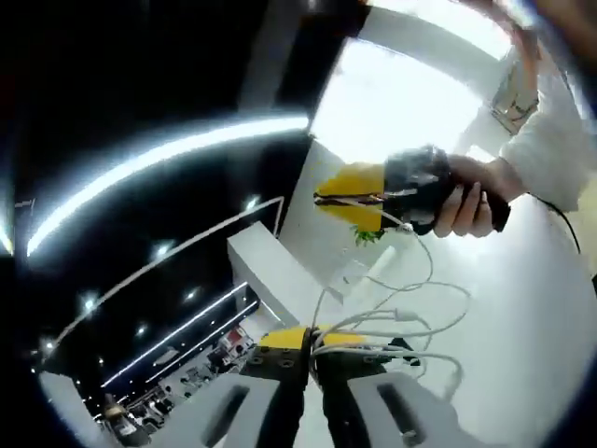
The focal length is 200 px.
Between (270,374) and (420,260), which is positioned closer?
(270,374)

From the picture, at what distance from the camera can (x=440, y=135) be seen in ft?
5.00

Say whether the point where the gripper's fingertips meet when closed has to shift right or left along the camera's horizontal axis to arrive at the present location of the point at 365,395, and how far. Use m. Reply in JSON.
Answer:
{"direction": "right", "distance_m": 0.021}

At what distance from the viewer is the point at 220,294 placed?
399.0 cm

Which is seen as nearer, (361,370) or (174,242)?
(361,370)

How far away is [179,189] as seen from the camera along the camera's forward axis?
6.188ft

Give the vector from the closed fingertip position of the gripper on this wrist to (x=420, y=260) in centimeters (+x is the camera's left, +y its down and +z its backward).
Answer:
(-32.8, 2.3, -37.7)

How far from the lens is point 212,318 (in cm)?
431.9

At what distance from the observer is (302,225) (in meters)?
3.48

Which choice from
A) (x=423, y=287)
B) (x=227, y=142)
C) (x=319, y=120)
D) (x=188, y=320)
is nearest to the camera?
(x=423, y=287)

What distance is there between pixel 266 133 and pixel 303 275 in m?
2.13

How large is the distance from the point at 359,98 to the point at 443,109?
3.344 ft

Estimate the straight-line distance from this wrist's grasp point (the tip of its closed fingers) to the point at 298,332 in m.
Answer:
0.02

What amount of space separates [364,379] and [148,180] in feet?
7.59

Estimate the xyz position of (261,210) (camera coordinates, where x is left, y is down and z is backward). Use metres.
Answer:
(0.781, -0.421, -3.226)

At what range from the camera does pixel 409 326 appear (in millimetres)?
277

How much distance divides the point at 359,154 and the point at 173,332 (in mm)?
5135

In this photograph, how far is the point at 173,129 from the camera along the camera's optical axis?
4.402ft

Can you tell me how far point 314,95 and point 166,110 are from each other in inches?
74.82

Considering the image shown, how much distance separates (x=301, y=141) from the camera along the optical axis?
270.9 cm

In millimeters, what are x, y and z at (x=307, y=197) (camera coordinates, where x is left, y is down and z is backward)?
(13, -615, -3138)

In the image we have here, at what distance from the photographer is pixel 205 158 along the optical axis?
6.177 ft

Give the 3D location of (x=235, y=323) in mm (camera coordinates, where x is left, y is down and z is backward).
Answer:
(2096, 2535, -5004)

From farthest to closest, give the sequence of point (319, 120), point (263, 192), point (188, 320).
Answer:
point (188, 320) → point (263, 192) → point (319, 120)

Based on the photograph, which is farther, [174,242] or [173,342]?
[173,342]

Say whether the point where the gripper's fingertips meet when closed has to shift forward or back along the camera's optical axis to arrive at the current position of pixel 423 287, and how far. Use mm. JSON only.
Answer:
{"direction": "forward", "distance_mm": 224}

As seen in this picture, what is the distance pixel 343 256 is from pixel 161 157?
280.0cm
